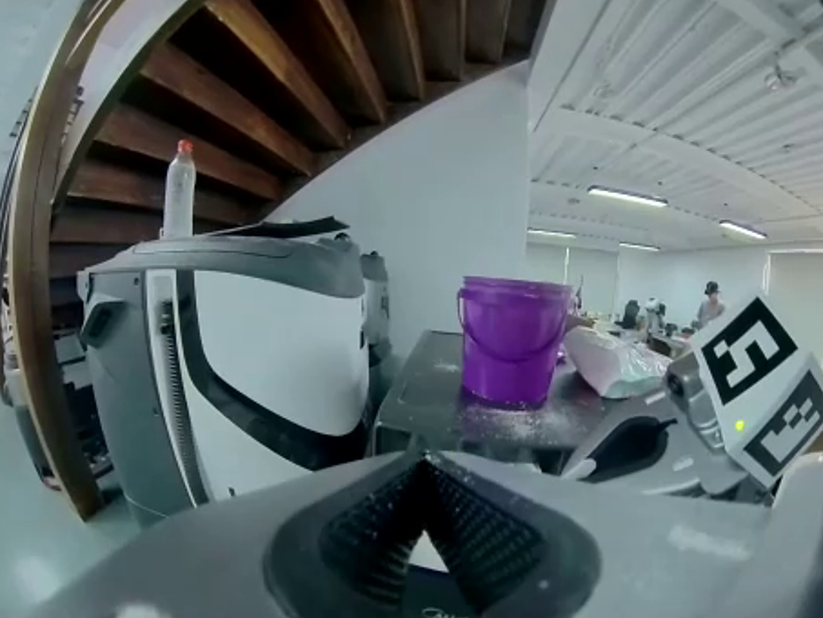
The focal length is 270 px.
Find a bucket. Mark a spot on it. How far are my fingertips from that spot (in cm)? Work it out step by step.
Where the fingertips would meet: pixel (436, 443), depth ≈ 11.0 cm
Bucket: pixel (515, 337), depth ≈ 33.8 cm
Ahead = object depth − fingertip depth = 33.8 − 11.0 = 22.8 cm
Right of the fingertips ≈ 11.6 cm
Down from the fingertips ≈ -2.7 cm
Straight-line distance = √(ahead² + right² + down²) = √(22.8² + 11.6² + (-2.7)²) = 25.7 cm
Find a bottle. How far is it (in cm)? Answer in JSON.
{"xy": [178, 188], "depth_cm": 45.8}
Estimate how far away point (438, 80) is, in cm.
135.4
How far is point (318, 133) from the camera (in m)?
1.272
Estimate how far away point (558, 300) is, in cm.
32.1
